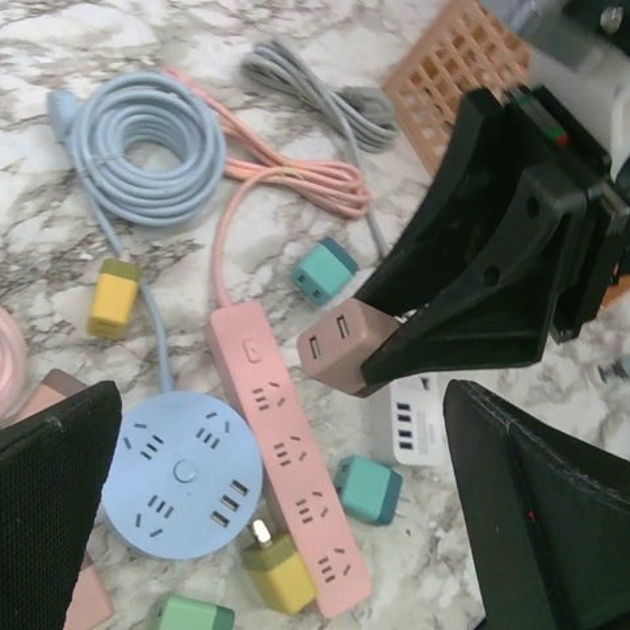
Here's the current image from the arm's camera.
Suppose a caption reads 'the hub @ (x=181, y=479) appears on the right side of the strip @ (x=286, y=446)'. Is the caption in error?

yes

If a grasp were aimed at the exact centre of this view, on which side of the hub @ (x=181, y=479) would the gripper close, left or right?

right

